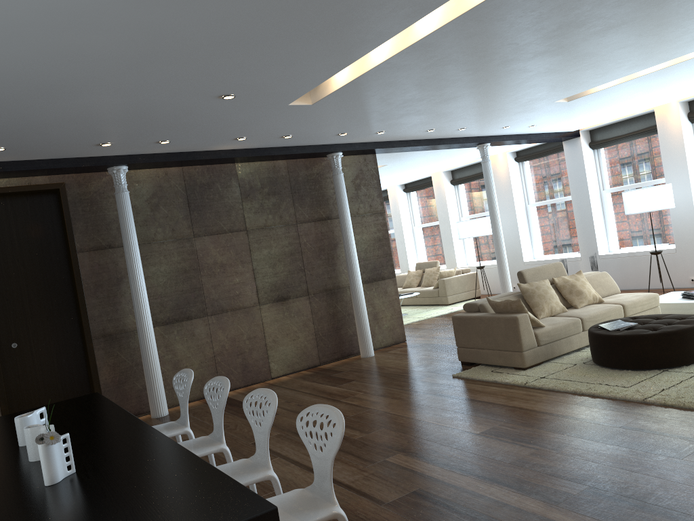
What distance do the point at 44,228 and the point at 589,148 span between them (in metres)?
9.28

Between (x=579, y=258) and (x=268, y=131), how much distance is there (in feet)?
23.9

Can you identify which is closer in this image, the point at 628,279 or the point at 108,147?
the point at 108,147

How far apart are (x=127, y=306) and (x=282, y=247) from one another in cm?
216

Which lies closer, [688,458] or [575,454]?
[688,458]

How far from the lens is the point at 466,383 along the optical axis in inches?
241

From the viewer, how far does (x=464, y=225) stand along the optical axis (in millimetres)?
12240

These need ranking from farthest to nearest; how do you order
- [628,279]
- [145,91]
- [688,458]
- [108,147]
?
[628,279]
[108,147]
[145,91]
[688,458]

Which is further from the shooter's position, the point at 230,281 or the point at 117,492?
the point at 230,281

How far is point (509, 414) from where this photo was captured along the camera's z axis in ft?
16.1

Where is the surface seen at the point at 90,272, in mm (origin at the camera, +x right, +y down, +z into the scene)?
(-2936, 136, 6878)

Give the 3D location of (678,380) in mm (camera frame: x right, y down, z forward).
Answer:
(2764, 999, 5019)

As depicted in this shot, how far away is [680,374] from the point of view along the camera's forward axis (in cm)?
516

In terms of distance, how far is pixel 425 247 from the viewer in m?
15.8

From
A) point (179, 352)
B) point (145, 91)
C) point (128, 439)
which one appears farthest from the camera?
point (179, 352)

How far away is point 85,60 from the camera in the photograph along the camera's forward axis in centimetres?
381

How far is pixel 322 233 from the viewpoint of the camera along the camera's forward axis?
28.0 feet

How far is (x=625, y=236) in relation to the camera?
36.1ft

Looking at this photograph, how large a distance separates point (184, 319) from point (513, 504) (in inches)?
199

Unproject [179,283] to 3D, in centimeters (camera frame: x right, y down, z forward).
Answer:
(-206, 28, 741)

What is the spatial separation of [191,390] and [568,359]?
4410mm

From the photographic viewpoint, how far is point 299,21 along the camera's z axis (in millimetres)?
3747

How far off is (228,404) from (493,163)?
842 cm
